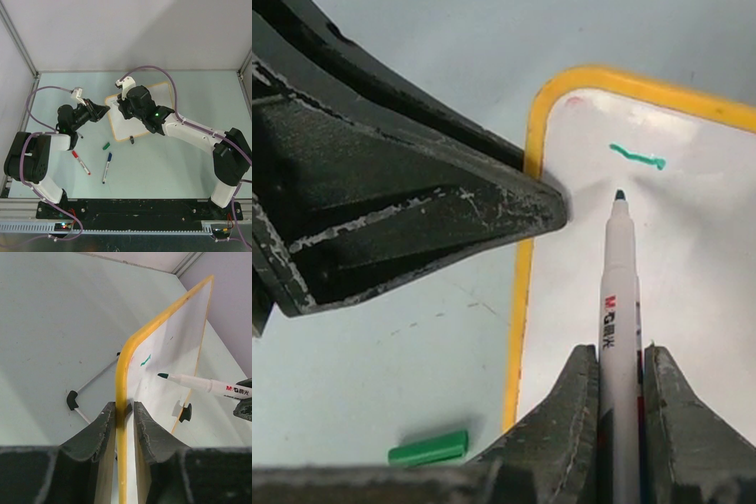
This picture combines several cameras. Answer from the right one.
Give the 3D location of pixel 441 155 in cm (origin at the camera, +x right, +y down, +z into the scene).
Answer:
(-1.6, -2.7, 17.9)

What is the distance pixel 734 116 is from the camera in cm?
16.4

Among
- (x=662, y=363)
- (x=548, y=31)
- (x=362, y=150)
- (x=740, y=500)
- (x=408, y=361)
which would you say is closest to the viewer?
(x=740, y=500)

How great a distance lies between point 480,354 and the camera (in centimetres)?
34.3

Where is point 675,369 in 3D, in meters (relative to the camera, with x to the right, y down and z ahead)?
(0.034, 0.024, 0.118)

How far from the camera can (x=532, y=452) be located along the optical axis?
3.26 inches

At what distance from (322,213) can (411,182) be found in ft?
0.086

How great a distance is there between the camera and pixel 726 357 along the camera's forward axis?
203 mm

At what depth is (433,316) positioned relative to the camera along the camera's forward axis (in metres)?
0.356

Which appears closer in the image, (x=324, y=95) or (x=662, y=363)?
(x=662, y=363)

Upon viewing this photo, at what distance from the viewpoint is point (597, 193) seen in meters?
0.196

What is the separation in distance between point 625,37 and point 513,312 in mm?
218

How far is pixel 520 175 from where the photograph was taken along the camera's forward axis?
190mm

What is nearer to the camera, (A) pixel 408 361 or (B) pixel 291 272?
(B) pixel 291 272

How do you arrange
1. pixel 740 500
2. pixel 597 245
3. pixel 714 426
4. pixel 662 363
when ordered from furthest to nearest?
pixel 597 245 → pixel 662 363 → pixel 714 426 → pixel 740 500

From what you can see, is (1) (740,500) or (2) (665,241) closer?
(1) (740,500)

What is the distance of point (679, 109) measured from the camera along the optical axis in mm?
170

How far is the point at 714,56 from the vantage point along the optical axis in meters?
0.360

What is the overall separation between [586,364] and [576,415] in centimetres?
3.0

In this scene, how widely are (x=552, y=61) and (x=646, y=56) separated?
58 mm

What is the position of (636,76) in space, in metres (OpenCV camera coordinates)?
(0.038, -0.050, 0.174)

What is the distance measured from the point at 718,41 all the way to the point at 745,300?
23.0 centimetres

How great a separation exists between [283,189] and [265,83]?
0.032 metres
